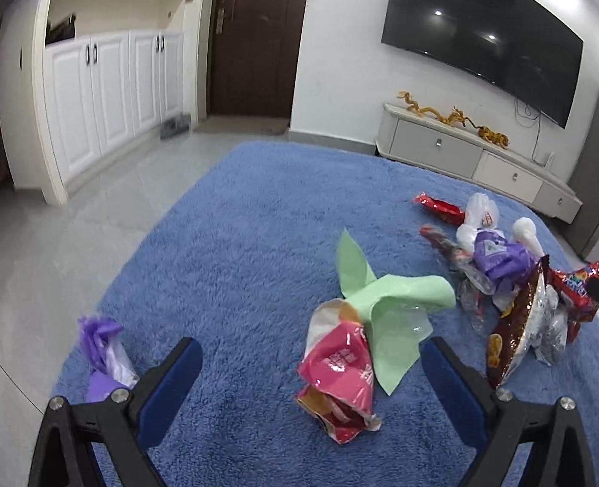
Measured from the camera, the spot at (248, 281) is 187 millimetres away.
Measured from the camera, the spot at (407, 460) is 95 millimetres away.
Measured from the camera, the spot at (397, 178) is 345 millimetres away.
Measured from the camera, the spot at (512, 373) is 130 millimetres away.
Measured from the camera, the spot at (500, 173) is 1302 millimetres away.
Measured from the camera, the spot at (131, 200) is 1107 millimetres away.
